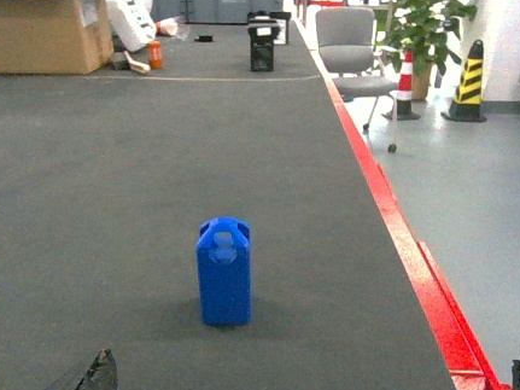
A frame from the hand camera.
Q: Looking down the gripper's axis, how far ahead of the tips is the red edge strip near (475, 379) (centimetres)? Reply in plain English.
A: The red edge strip near (475, 379): 21.7 cm.
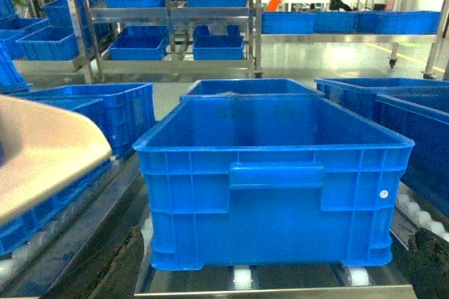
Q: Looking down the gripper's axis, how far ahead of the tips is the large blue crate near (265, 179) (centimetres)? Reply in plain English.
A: The large blue crate near (265, 179): 21.8 cm.
